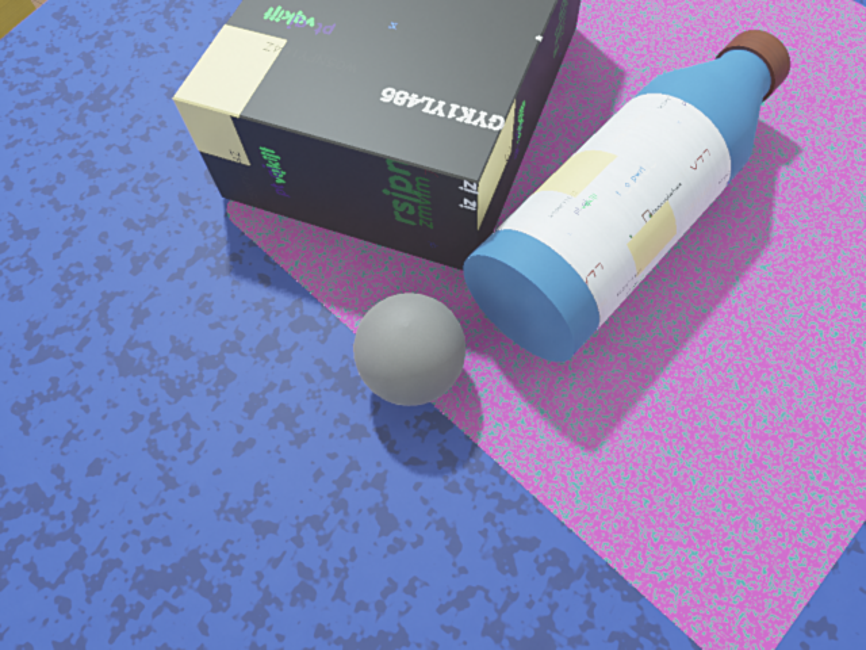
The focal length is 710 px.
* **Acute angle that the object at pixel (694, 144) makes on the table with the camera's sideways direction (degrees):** 47 deg
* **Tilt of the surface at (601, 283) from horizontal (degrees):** 51 deg
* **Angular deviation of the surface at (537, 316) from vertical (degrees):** 0 deg
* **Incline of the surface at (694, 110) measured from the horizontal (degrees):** 7 deg
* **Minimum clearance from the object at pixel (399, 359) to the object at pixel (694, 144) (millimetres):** 16 millimeters
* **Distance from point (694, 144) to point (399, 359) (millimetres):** 140 millimeters
